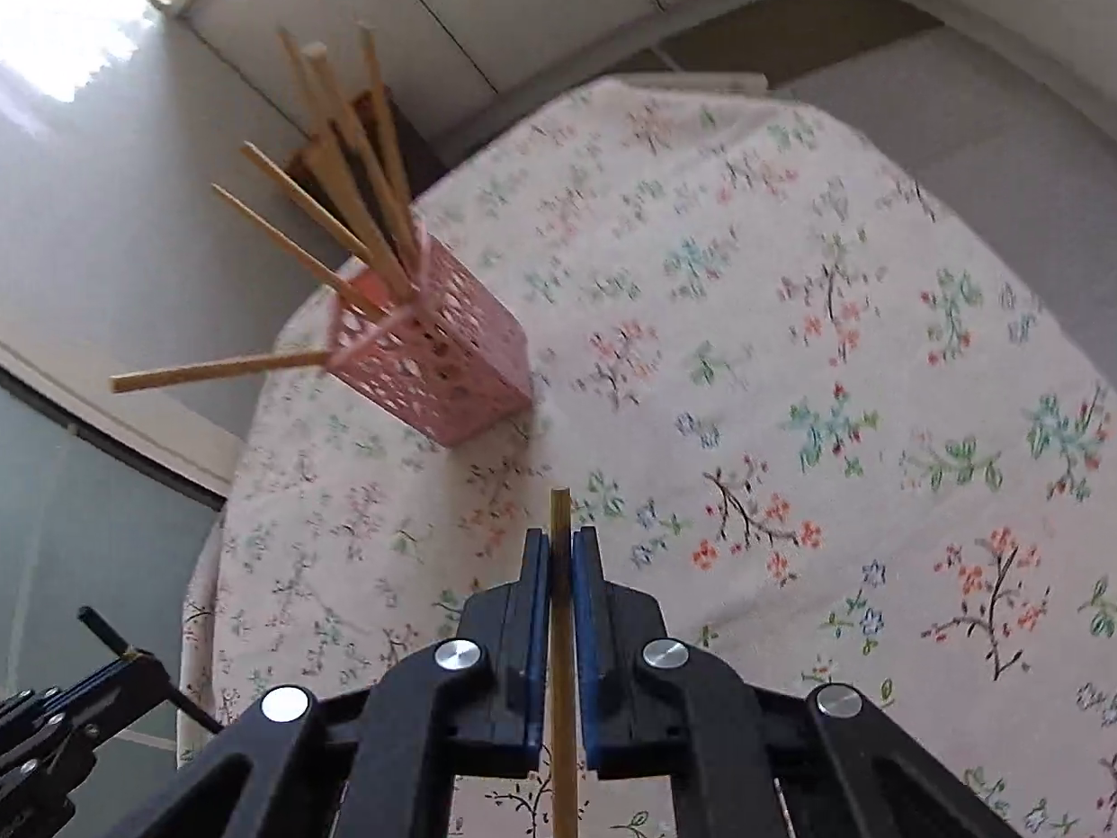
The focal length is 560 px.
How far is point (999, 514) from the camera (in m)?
0.161
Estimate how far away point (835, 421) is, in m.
0.219
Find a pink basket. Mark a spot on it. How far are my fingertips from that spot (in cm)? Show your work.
Where the fingertips would meet: at (566, 565), depth ≈ 12.9 cm
Pink basket: at (443, 359), depth ≈ 29.6 cm
Forward = object depth - fingertip depth = 29.6 - 12.9 = 16.7 cm
Right of the fingertips ≈ -6.5 cm
Down from the fingertips ≈ -6.5 cm
Distance = √(forward² + right² + down²) = √(16.7² + (-6.5)² + (-6.5)²) = 19.1 cm
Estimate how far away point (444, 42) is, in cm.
95.2
